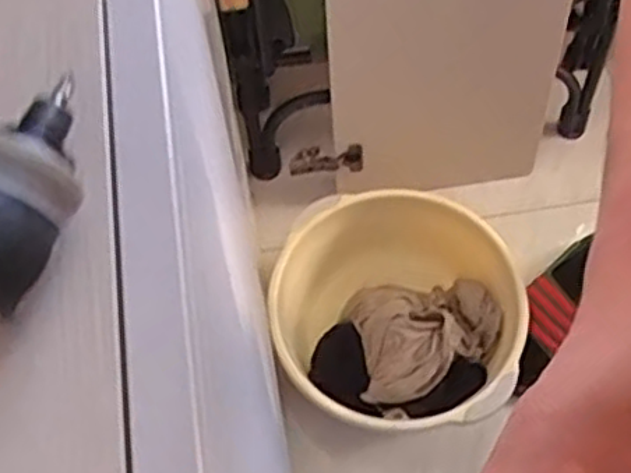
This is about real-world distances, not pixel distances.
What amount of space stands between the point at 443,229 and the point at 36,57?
3.101ft

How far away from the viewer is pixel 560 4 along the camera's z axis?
1043 millimetres

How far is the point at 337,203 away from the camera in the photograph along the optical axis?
1133 mm

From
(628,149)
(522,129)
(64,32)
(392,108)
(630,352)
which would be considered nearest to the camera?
(630,352)

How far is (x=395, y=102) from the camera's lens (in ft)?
3.630

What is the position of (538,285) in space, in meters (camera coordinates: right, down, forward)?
(0.334, 0.073, 1.193)

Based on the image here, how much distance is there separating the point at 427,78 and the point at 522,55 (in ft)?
0.458

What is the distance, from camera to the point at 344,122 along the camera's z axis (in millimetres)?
1141

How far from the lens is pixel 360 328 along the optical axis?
3.489 feet

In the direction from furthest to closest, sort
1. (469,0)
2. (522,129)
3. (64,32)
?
(522,129)
(469,0)
(64,32)

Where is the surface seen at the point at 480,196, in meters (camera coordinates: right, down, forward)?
(0.271, -0.066, 1.310)

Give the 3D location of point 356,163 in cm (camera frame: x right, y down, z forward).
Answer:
(6.2, -11.0, 121.6)

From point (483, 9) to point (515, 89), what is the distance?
0.184 m

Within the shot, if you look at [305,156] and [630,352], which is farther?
[305,156]

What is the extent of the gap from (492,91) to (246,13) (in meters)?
0.372

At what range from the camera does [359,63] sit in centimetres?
102.2

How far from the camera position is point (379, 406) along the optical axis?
3.407 feet

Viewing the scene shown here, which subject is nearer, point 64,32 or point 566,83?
point 64,32

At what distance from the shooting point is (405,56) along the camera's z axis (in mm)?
1033

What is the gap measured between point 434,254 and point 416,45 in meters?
0.312

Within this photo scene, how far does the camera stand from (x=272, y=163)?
130.3 centimetres

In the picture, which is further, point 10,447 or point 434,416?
point 434,416

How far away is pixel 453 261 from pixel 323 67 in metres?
0.336
